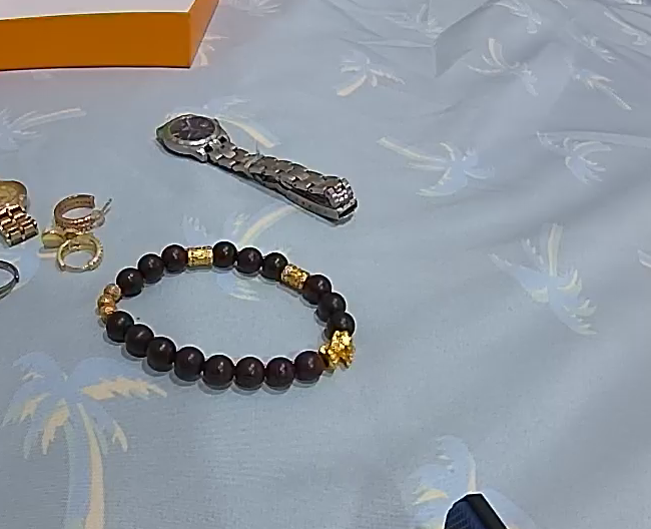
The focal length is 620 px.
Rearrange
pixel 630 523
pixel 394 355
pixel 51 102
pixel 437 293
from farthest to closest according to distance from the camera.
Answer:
pixel 51 102, pixel 437 293, pixel 394 355, pixel 630 523

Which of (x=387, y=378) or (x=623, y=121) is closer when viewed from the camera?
(x=387, y=378)

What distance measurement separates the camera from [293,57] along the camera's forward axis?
1.090ft

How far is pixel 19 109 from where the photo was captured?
26.7cm

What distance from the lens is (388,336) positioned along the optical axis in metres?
0.179

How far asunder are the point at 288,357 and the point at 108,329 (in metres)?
0.051

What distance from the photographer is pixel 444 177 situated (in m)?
0.251

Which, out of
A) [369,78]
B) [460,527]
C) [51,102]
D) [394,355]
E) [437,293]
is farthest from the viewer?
[369,78]

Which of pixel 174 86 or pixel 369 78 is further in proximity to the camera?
pixel 369 78

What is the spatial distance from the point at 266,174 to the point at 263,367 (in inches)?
3.62

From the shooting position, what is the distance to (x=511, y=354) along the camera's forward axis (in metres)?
0.179

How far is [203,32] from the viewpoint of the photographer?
346mm

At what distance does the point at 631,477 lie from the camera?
148mm

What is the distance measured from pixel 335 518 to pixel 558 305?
110 mm

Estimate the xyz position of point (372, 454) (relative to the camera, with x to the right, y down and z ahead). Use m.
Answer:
(0.012, 0.046, 0.148)

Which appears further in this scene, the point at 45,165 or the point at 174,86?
the point at 174,86

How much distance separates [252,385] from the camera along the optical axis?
159 mm

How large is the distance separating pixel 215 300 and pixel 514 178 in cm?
14.7

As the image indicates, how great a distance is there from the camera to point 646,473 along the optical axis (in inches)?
5.88

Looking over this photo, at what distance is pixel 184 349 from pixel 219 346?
0.012m

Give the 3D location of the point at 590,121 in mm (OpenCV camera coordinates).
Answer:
(153, -84, 327)

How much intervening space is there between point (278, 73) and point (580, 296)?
19.2 cm

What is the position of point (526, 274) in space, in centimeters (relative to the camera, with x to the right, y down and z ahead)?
(7.0, 0.2, 20.9)
